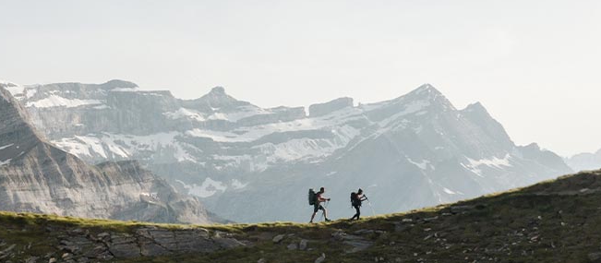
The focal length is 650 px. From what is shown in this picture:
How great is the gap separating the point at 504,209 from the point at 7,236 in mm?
28818

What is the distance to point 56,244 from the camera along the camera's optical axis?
35961mm

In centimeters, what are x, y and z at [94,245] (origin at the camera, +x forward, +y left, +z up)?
(3625, 1170, -650)

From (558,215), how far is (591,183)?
5707 mm

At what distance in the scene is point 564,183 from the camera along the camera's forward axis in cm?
4148

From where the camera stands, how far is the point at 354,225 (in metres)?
40.3

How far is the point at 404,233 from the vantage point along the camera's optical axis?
38105 millimetres

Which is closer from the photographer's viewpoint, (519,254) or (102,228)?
(519,254)

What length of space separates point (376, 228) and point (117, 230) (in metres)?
15.6

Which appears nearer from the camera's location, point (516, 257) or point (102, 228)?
point (516, 257)

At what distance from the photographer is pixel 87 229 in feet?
126

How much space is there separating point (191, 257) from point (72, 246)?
6.76 m

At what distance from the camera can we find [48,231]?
37.6 m

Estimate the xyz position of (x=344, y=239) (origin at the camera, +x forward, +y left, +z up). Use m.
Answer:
(37.83, -2.52, -6.25)

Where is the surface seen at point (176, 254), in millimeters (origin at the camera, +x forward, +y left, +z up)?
(36306, 6994, -6928)

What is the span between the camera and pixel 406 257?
111ft

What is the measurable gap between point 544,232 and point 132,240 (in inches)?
885

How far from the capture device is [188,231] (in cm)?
3965

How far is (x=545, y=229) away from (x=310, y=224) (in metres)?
13.9

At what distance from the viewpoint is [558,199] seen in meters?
38.4
